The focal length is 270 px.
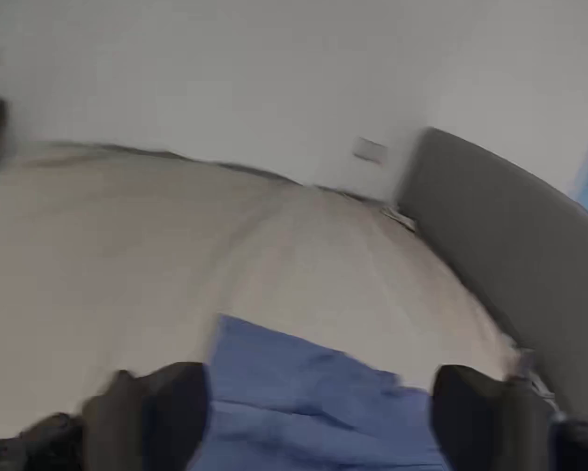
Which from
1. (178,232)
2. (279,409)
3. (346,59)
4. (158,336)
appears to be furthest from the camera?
(346,59)

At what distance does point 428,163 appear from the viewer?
121.6 cm

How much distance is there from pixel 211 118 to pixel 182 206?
0.515m

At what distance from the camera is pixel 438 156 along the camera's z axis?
1151 mm

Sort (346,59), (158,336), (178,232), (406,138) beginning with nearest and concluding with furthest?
(158,336)
(178,232)
(346,59)
(406,138)

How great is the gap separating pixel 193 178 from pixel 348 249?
0.670 meters

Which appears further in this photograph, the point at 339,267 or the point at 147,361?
the point at 339,267

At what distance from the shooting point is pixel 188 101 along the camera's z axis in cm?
104.0

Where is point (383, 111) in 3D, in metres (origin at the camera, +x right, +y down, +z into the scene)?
(0.435, -0.626, 1.191)

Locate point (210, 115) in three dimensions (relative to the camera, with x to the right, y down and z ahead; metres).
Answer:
(-0.383, -0.538, 1.095)

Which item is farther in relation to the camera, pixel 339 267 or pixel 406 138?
pixel 406 138

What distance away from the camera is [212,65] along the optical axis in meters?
0.972

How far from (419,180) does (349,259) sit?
73.7cm

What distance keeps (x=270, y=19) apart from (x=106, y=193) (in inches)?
36.58

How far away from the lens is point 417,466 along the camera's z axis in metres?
0.296

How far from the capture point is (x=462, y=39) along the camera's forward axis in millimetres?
971

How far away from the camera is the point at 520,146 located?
972 millimetres

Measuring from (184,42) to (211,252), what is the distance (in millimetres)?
923

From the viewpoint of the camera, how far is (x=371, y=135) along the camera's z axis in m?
1.254

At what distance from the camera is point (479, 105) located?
103.2 cm

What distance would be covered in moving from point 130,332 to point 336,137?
117.1 centimetres

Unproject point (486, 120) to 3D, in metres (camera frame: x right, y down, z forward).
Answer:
(0.946, -0.599, 1.027)

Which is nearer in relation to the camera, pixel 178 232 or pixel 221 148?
pixel 178 232
